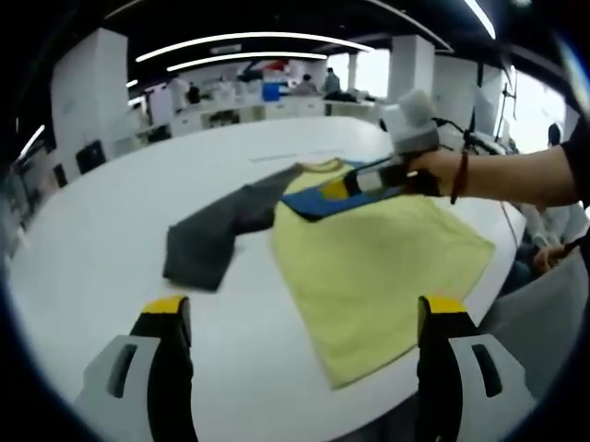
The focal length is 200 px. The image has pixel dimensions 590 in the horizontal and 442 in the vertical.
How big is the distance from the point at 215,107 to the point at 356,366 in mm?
2536

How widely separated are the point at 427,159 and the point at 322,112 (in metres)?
2.566

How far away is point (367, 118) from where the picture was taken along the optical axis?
246.9cm

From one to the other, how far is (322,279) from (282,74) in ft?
22.281

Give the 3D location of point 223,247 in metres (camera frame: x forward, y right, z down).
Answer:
(0.267, -0.114, 0.043)

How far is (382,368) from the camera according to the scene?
136 mm

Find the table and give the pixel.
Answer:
(101, 239)

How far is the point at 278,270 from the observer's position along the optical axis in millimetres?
243

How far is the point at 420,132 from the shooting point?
18.3 cm

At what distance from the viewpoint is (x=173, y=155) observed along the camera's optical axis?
2.077ft

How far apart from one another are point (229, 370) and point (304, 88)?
15.669ft

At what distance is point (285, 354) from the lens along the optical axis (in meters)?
0.156

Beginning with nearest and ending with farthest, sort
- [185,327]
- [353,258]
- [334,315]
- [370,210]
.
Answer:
1. [185,327]
2. [334,315]
3. [353,258]
4. [370,210]

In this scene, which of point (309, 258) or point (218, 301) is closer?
point (218, 301)

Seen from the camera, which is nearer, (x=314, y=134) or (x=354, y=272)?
(x=354, y=272)

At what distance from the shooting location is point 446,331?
0.192 ft

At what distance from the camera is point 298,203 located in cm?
32.8

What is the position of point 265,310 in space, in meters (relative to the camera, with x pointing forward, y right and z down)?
(0.196, -0.040, 0.103)

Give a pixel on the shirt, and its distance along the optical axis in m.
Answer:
(378, 276), 0.228 m
